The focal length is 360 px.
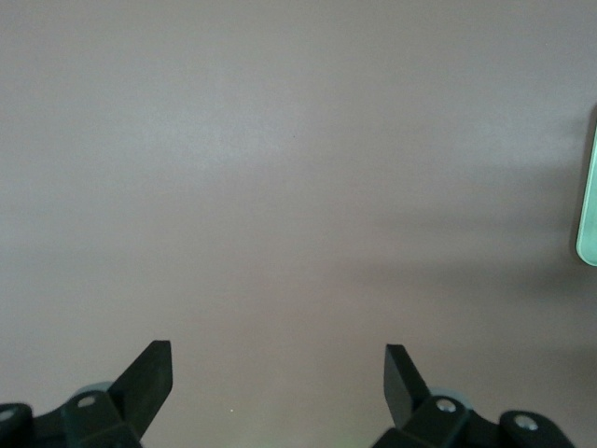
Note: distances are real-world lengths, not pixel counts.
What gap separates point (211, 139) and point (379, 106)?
0.914ft

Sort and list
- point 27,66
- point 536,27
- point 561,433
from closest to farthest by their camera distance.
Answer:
point 561,433 < point 536,27 < point 27,66

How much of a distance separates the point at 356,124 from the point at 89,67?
0.455 meters

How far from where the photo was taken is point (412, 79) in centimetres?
56.4

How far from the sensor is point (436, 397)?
0.362 ft

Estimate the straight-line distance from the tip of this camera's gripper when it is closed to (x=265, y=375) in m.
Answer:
0.537

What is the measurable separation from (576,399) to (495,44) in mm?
608

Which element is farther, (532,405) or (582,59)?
(532,405)

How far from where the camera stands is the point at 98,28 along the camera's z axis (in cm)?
58.7

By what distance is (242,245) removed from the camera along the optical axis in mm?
623

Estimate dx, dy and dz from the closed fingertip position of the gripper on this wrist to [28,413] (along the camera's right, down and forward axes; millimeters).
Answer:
(-66, -10, -64)

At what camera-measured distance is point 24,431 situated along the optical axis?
3.81 inches

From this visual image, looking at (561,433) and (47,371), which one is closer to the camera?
(561,433)

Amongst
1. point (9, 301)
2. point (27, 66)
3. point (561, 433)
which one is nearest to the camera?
point (561, 433)

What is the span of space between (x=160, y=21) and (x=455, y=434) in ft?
2.216

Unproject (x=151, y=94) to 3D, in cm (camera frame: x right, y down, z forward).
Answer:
(-24.9, -22.1, 59.7)

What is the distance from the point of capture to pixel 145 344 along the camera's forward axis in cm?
66.5

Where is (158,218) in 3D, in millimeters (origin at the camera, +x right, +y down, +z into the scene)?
(-249, -16, 628)

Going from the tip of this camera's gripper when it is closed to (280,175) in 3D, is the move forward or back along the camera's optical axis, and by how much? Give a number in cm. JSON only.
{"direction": "forward", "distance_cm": 43.7}

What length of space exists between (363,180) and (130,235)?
416mm

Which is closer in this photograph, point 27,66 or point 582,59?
point 582,59

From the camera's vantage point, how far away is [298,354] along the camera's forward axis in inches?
25.42

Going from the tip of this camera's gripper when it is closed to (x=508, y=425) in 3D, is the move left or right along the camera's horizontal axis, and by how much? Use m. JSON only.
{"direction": "right", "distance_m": 0.066}

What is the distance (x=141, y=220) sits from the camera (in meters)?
0.631

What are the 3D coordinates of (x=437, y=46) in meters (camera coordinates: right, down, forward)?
(0.210, -0.281, 0.554)

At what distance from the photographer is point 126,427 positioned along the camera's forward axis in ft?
0.288

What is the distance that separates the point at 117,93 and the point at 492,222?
65.8 cm
